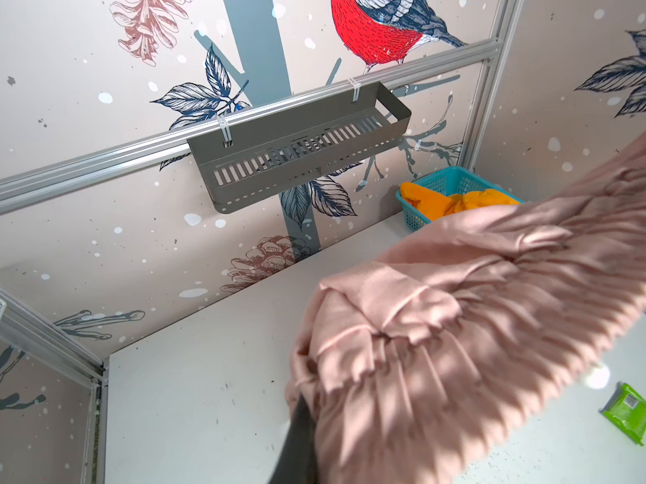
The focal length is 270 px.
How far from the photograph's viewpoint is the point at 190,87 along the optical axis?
1.543 ft

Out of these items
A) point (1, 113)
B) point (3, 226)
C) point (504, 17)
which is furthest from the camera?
point (504, 17)

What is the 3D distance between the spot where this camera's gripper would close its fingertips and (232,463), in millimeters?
541

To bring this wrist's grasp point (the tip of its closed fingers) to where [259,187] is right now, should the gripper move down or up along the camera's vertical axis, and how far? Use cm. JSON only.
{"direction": "up", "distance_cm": 13.4}

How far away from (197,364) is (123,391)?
15.9cm

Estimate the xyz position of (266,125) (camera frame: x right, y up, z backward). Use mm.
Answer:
(-108, 209, -515)

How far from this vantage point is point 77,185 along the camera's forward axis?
442 millimetres

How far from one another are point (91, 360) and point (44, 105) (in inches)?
21.16

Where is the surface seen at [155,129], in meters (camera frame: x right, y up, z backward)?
(-0.295, 0.186, -0.476)

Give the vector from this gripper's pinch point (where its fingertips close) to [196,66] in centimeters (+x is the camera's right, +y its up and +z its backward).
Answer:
(-21.4, 32.9, -36.3)

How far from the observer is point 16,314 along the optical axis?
1.674 ft

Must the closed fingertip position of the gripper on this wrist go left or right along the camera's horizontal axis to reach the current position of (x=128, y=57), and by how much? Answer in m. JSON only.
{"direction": "left", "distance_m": 0.296}

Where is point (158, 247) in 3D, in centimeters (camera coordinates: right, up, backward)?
(-36.0, -1.0, -59.9)

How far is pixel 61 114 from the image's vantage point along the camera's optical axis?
40.7cm

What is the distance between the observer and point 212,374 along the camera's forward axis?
23.91 inches

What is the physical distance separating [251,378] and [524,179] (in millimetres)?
885

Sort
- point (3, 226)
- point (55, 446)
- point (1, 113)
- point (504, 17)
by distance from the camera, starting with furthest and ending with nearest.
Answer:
point (504, 17), point (55, 446), point (3, 226), point (1, 113)

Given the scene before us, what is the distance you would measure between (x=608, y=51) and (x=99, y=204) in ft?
3.37

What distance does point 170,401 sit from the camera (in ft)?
1.90

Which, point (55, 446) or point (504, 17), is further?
point (504, 17)

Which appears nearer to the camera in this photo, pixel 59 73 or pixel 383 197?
pixel 59 73

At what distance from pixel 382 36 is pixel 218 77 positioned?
0.36 m

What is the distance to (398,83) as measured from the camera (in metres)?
0.61

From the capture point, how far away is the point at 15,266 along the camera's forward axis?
48.3 cm

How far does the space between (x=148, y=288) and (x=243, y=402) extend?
32.8cm

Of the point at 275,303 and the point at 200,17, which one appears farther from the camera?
the point at 275,303

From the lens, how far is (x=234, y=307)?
2.361 feet
